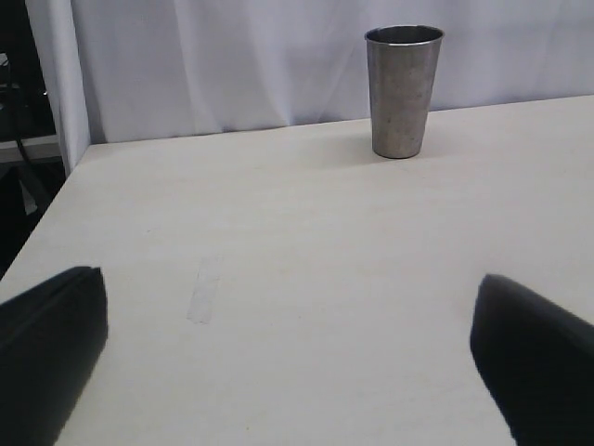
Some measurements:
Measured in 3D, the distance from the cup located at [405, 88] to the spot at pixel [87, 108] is 42.6 cm.
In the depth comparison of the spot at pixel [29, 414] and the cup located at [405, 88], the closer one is the spot at pixel [29, 414].
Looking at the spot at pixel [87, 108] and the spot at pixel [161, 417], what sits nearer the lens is the spot at pixel [161, 417].
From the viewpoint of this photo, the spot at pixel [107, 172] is 58.7 cm away.
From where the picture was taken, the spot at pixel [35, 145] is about 72.7 cm away.
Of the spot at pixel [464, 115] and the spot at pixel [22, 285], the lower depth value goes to the spot at pixel [22, 285].
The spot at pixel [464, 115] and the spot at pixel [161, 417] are 56.3 cm apart.
